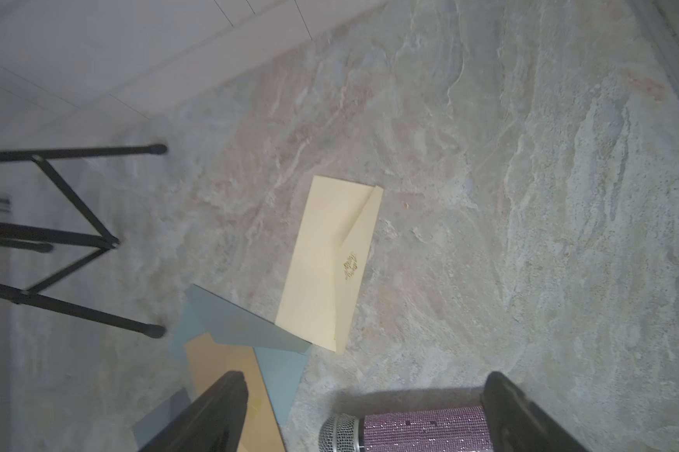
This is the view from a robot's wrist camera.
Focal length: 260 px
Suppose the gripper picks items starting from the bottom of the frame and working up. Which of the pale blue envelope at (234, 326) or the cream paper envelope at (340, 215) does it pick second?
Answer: the cream paper envelope
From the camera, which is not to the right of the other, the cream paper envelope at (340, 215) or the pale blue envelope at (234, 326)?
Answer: the pale blue envelope
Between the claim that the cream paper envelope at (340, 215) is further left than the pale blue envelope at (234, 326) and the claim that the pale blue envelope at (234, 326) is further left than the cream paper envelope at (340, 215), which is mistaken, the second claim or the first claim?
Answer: the first claim
